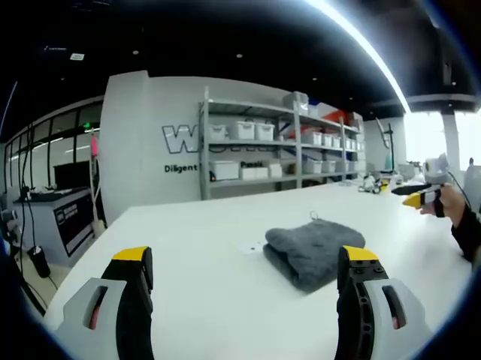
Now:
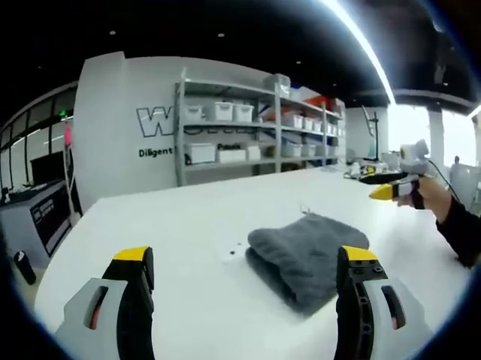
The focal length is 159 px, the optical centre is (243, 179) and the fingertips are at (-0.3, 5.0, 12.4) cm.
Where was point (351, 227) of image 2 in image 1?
[349, 228]
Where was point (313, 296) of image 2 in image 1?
[312, 274]
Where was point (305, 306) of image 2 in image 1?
[306, 283]
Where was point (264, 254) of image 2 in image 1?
[276, 246]
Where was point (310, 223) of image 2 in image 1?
[316, 226]
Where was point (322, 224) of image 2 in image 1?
[326, 226]
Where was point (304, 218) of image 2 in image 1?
[311, 222]
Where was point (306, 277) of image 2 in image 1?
[306, 259]
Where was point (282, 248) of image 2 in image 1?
[290, 240]
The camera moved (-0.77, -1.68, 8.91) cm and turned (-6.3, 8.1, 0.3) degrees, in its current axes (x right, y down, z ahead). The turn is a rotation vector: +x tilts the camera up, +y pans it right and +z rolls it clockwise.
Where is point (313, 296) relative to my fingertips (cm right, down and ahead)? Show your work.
Match in image 1: (312, 274)
Lens distortion: too large to triangulate
Estimated depth ≈ 13.9 cm
Right of the camera ≈ 8.5 cm
Down from the camera ≈ 14.1 cm
From the fingertips = (right, down, depth) - fingertips = (8.5, 14.1, 13.9) - (-0.3, 5.0, 12.4) = (8.8, 9.1, 1.5) cm
Would the fingertips close on that exact spot? no
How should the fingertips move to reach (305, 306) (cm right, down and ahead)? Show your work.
Match in image 1: (306, 283)
Lens distortion: too large to triangulate
Estimated depth ≈ 13.8 cm
Right of the camera ≈ 7.7 cm
Down from the camera ≈ 15.6 cm
From the fingertips = (right, down, depth) - fingertips = (7.7, 15.6, 13.8) - (-0.3, 5.0, 12.4) = (8.0, 10.6, 1.4) cm
Would the fingertips close on that exact spot? no
